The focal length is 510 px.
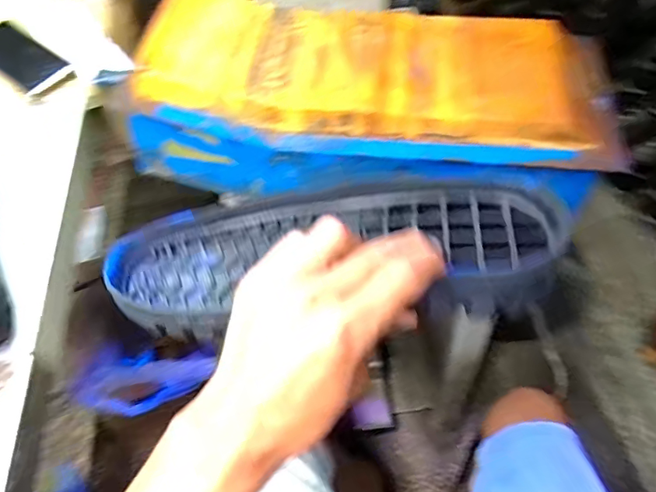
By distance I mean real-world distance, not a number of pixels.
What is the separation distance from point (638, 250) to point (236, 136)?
1.079 metres

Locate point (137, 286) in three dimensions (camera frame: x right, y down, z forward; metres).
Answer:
(-0.138, 0.029, 0.355)

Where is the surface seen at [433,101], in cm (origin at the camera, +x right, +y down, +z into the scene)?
(8.2, -11.5, 42.4)

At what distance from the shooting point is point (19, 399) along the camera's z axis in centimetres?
38.2

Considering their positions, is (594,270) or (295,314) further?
(594,270)

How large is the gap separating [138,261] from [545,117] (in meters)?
0.327

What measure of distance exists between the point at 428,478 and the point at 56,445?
753 mm

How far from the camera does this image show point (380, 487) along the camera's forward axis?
3.198 feet

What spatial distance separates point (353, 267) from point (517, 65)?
273 mm

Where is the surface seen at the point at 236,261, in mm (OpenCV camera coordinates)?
(-67, 11, 362)

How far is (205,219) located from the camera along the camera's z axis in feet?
1.282

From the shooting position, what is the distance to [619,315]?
121.8 cm

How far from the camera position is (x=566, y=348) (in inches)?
45.09

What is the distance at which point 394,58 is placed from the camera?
0.448 metres

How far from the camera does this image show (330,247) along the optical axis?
0.262 m

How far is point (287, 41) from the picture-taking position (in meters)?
0.461

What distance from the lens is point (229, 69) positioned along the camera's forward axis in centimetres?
42.6

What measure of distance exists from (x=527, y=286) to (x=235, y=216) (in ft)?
0.689

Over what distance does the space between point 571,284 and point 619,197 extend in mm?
239

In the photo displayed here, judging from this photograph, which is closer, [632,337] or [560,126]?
[560,126]

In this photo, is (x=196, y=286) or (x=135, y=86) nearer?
(x=196, y=286)

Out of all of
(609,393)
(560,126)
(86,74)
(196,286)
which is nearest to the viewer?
(196,286)

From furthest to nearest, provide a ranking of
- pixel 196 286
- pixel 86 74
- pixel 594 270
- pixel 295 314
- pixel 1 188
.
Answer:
pixel 594 270
pixel 86 74
pixel 1 188
pixel 196 286
pixel 295 314
